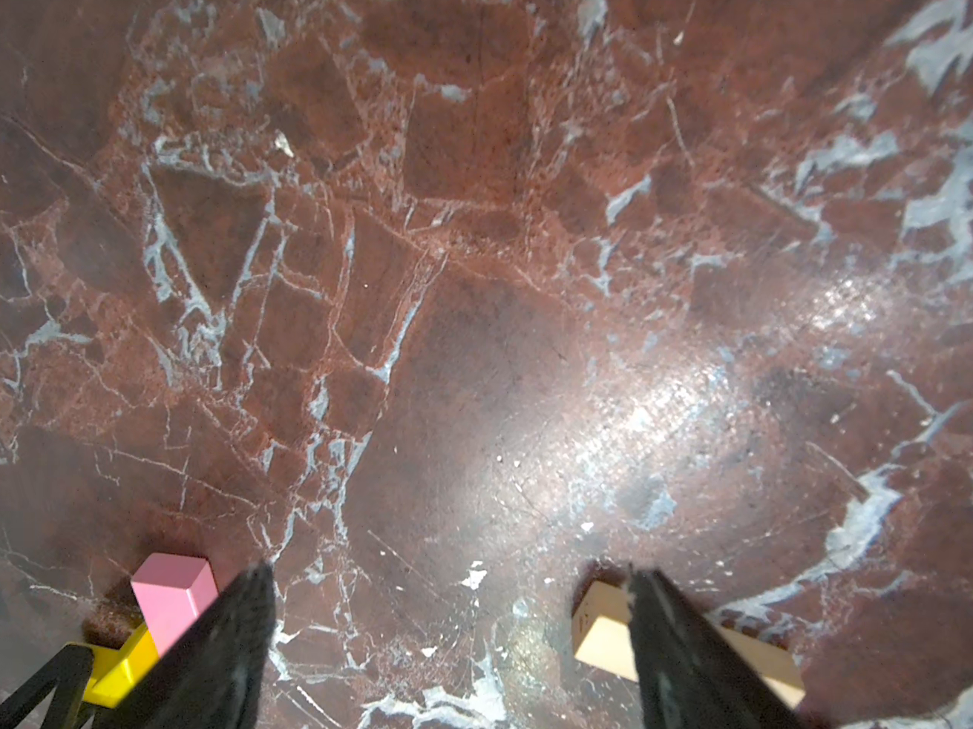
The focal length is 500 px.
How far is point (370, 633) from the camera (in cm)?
22.9
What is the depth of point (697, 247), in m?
0.143
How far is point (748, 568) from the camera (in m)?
0.180
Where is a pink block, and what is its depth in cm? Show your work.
Location: (173, 583)
Edge pixels: (145, 618), (199, 558)
Apparent size = √((199 - 145)² + (618 - 558)²) = 81 px
Real size ≈ 3.6 cm
Distance from the camera = focal length × real size / apparent size = 500 × 3.6 / 81 = 22.2 cm
